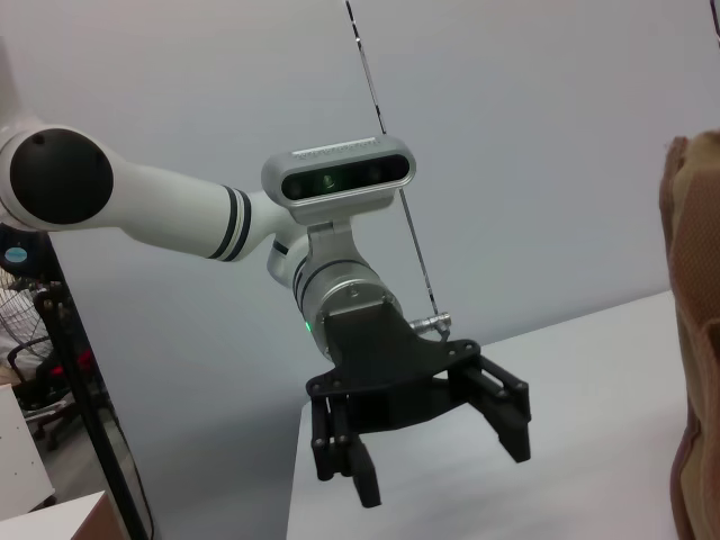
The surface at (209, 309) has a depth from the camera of 849 mm.
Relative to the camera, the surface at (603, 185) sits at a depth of 864 mm.
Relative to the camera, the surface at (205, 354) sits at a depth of 861 mm.
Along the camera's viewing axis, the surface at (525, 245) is 869 mm out.
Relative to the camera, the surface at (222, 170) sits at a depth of 836 mm.
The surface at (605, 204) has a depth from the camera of 868 mm.
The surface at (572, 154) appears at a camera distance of 857 mm.
